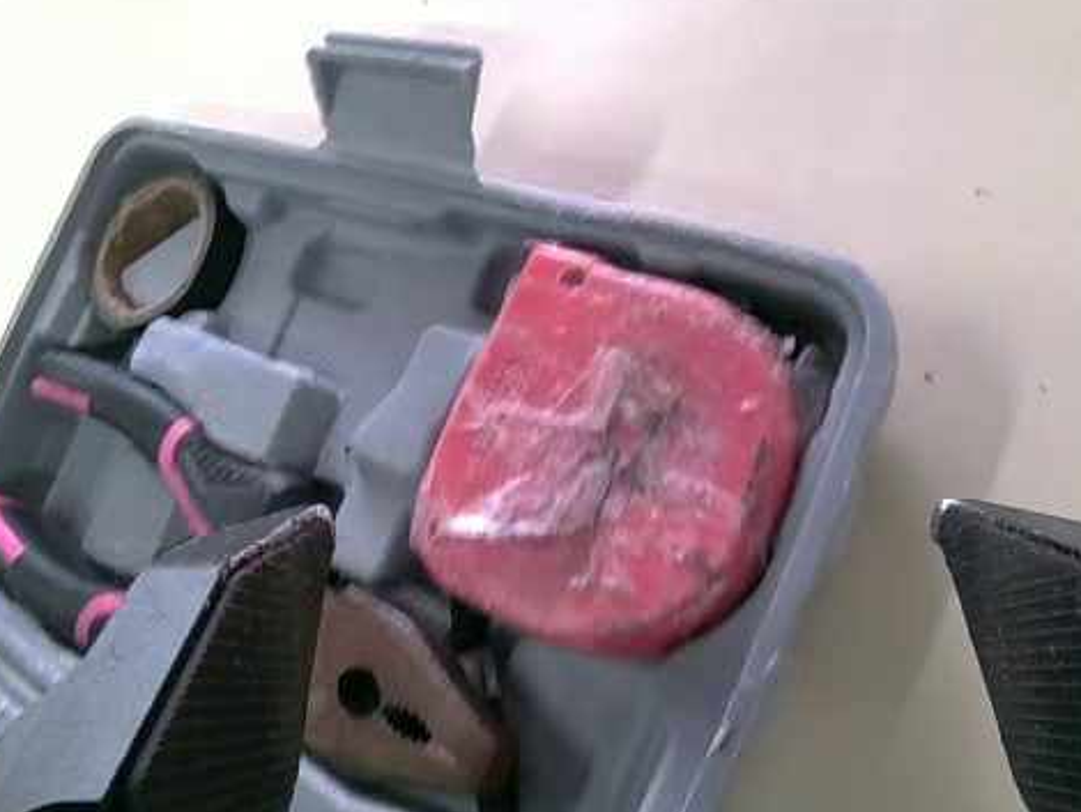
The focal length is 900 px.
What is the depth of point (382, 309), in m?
0.177
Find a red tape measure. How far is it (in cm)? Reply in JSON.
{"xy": [603, 475], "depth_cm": 12.7}
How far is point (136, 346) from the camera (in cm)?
20.0
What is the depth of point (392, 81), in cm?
15.8
